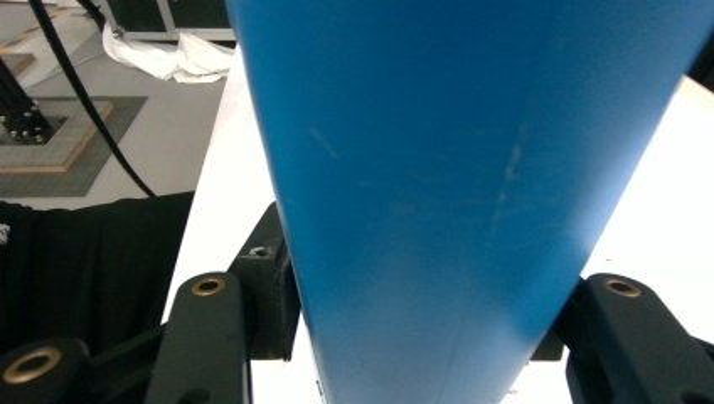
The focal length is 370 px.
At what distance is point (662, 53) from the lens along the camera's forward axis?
0.118ft

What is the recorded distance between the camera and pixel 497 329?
6.5 centimetres

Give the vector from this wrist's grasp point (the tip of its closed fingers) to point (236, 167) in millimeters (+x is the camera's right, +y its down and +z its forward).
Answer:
(-107, -34, 186)

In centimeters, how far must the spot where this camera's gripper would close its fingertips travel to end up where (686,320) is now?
22.3

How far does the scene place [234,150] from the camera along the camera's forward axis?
1.027 ft

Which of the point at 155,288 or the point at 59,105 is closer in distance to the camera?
the point at 155,288

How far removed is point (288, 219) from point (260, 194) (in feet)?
0.76

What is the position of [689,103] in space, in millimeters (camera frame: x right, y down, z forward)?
(361, -106, 394)

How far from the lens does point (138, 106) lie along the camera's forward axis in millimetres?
1572

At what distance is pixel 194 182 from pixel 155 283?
3.173 ft

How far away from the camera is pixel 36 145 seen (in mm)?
1331

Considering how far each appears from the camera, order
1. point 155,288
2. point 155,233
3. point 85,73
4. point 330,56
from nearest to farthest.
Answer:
point 330,56 → point 155,288 → point 155,233 → point 85,73

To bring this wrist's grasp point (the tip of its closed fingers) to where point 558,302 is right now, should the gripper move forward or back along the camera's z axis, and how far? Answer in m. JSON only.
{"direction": "back", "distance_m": 0.046}

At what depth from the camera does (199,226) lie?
255mm

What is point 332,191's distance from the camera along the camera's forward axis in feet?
0.15

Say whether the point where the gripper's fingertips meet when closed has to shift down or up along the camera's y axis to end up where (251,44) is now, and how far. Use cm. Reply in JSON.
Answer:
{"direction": "up", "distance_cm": 2.4}

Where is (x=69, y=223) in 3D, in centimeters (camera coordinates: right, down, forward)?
(-29.4, 2.2, 37.3)

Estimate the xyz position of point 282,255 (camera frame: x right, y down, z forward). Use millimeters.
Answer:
(-16, 12, 80)

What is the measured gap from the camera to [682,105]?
0.39 meters

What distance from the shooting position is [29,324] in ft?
0.98

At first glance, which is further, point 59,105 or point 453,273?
point 59,105

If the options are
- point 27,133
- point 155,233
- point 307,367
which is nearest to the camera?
point 307,367

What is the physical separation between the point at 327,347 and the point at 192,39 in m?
2.10

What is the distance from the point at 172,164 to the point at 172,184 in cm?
11.3

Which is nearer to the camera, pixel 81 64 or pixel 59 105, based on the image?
pixel 59 105
